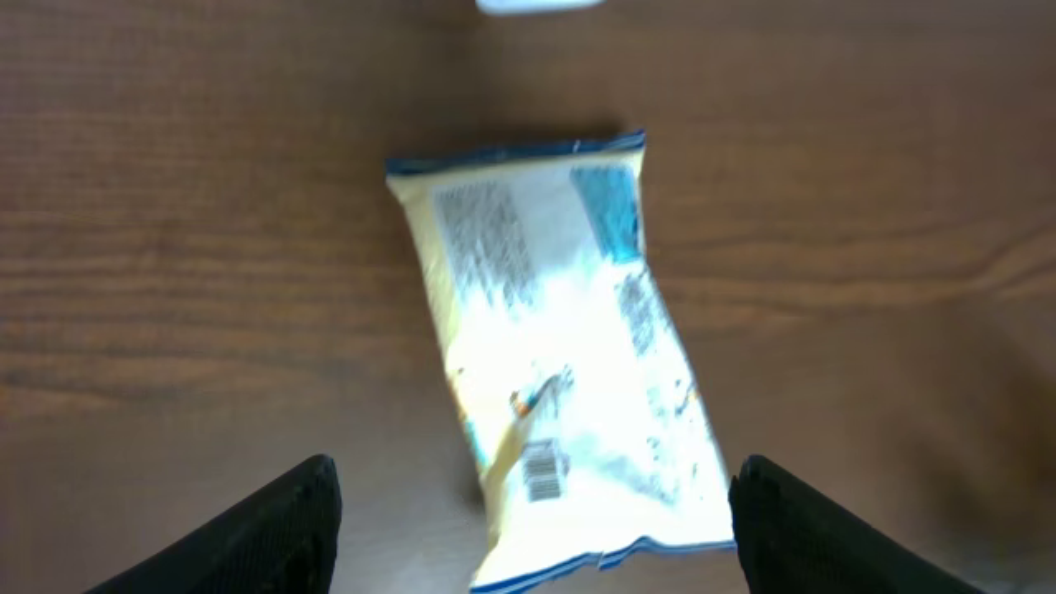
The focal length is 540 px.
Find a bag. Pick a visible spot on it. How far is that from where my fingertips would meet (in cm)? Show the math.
Where the fingertips would meet: at (526, 487), depth ≈ 9.5 cm
Bag: at (566, 365), depth ≈ 24.5 cm
Ahead = object depth - fingertip depth = 24.5 - 9.5 = 15.0 cm
Right of the fingertips ≈ 1.7 cm
Down from the fingertips ≈ -0.3 cm
Straight-line distance = sqrt(ahead^2 + right^2 + down^2) = sqrt(15.0^2 + 1.7^2 + (-0.3)^2) = 15.1 cm
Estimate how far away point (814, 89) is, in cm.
34.9
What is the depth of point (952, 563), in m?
0.325
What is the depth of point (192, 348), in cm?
25.3
